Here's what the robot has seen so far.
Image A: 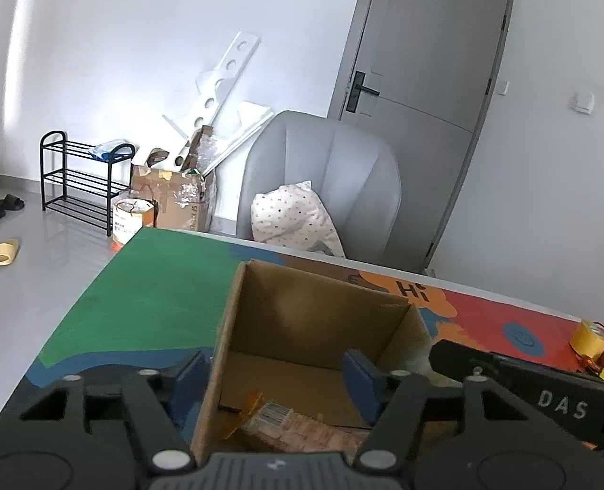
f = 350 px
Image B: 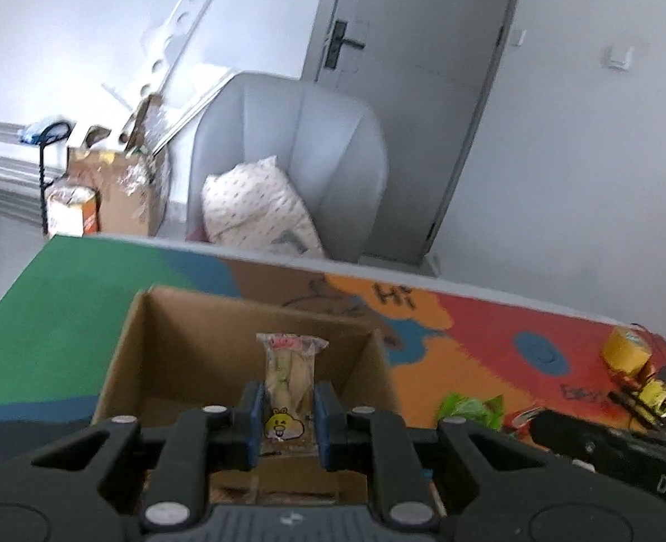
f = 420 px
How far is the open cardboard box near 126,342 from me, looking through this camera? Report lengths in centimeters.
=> Its depth is about 19.7cm.
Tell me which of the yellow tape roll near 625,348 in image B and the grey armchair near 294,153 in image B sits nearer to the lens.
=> The yellow tape roll is nearer the lens.
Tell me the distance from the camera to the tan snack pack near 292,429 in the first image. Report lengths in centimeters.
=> Looks like 21.5cm.
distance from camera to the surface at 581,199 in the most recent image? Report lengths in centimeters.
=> Close to 115.1cm.
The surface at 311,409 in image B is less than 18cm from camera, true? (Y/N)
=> Y
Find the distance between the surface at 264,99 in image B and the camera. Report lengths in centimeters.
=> 93.9cm.
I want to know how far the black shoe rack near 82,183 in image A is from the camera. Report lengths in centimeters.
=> It's 190.9cm away.
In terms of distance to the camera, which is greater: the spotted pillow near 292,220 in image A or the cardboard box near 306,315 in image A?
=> That's the spotted pillow.
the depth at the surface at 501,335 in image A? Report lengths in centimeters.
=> It's about 47.7cm away.
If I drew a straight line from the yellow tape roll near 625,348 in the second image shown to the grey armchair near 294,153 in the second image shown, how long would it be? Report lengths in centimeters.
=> ~83.4cm
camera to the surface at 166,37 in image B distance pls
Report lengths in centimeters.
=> I'd estimate 142.5cm.
